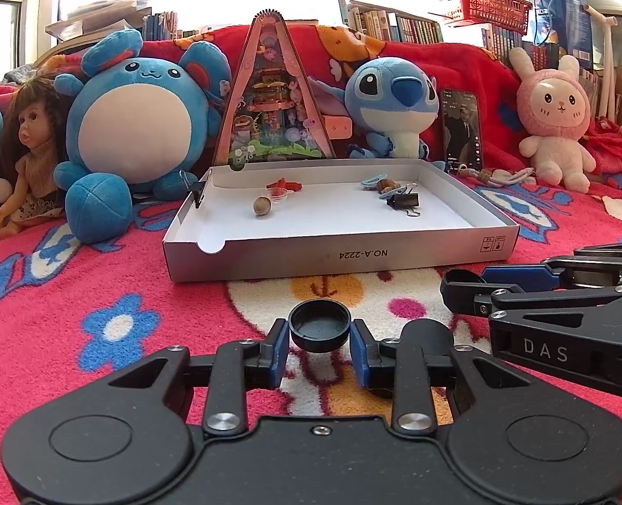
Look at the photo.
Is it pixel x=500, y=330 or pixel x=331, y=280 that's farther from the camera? Pixel x=331, y=280 sits farther back.
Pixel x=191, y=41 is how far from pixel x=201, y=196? That's roughly 10.6 in.
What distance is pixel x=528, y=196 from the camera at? Looks like 16.6 in.
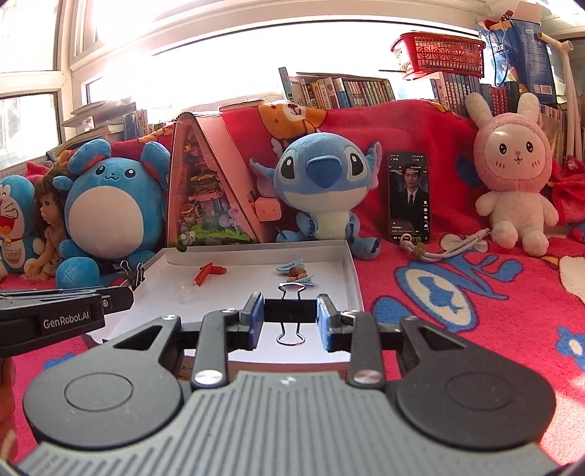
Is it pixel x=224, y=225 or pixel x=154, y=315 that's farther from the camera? Pixel x=224, y=225 sits farther back.
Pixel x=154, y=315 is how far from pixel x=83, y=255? That's roughly 8.8 in.
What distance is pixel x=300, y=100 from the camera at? Looks like 19.8 in.
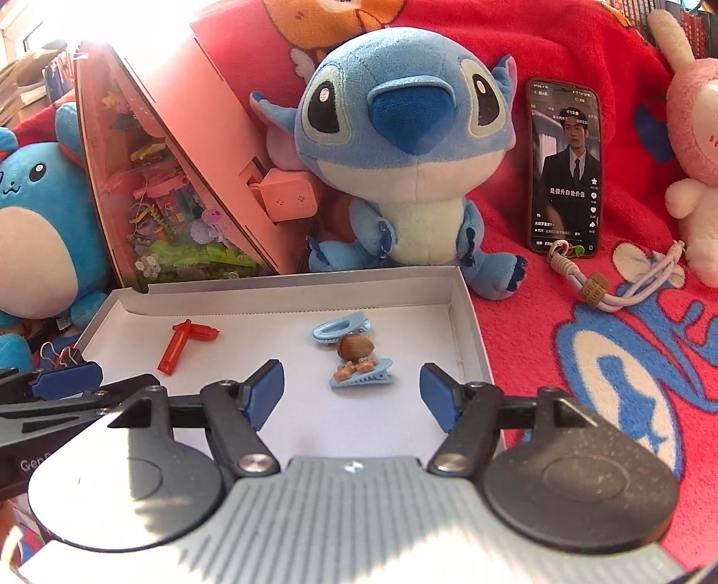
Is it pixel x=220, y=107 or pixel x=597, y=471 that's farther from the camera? Pixel x=220, y=107 sits farther back.
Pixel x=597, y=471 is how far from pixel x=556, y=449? That's roughly 0.4 in.
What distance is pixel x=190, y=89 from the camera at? Looks like 7.4 in.
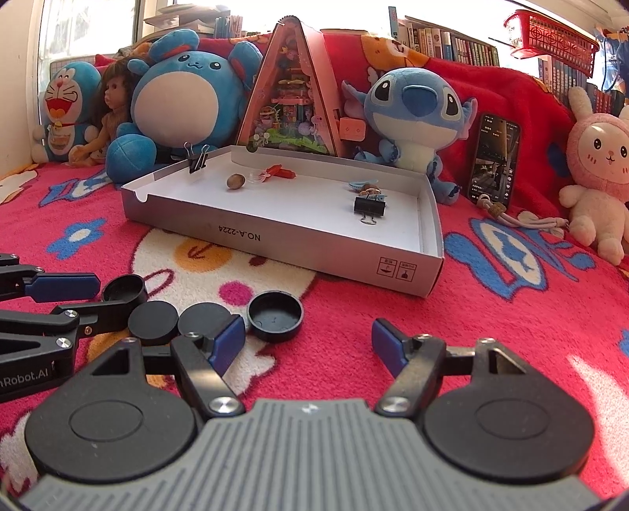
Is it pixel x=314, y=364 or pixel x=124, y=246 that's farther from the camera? Pixel x=124, y=246 sits farther back.
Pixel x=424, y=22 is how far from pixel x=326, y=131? That's roughly 13.3 in.
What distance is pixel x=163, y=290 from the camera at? Looks like 7.3 in.
